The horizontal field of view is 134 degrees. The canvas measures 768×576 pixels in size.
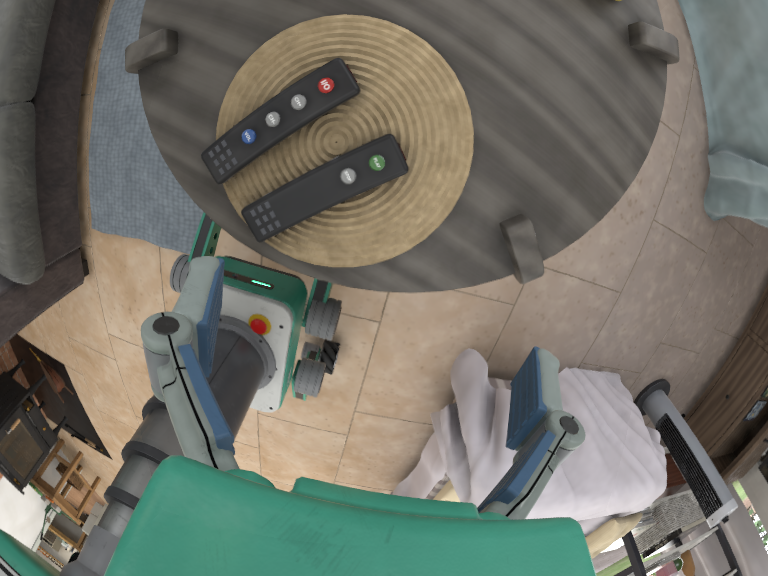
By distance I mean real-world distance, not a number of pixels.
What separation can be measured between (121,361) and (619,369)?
230.5 centimetres

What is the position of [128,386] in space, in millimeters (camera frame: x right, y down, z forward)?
(-1343, 518, 1308)

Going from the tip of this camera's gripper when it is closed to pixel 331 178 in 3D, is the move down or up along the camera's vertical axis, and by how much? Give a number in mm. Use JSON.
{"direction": "up", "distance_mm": 128}

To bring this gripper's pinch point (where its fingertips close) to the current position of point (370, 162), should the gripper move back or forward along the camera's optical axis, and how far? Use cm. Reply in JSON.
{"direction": "forward", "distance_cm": 18.1}

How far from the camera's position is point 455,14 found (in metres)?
0.253

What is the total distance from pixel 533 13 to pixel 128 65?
47.4 cm

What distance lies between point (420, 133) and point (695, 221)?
1246 millimetres

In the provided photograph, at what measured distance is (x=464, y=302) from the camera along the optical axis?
1.007 metres

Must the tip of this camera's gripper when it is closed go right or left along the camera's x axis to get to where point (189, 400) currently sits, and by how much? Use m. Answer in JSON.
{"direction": "left", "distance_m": 0.040}

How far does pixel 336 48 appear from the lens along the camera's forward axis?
10.73 inches

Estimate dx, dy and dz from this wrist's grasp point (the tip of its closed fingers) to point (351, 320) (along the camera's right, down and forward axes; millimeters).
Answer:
(-103, 89, 925)

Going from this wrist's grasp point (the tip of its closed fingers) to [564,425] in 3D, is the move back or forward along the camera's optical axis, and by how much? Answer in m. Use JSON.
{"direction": "back", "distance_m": 0.042}

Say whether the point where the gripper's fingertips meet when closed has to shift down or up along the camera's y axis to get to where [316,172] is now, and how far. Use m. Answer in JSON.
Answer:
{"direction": "up", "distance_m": 0.134}

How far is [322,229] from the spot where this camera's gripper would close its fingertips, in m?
0.262

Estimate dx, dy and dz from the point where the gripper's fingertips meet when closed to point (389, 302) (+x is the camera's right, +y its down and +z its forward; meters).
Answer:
(0.019, 0.029, 0.890)

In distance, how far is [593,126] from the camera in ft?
0.968

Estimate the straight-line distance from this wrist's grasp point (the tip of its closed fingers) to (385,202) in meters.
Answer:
0.247

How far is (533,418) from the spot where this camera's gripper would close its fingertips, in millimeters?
65

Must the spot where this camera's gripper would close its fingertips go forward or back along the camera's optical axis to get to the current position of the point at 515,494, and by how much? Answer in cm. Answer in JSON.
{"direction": "back", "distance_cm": 6.5}

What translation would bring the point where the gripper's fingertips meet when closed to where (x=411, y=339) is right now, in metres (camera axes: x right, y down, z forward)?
(0.093, 0.154, 0.950)
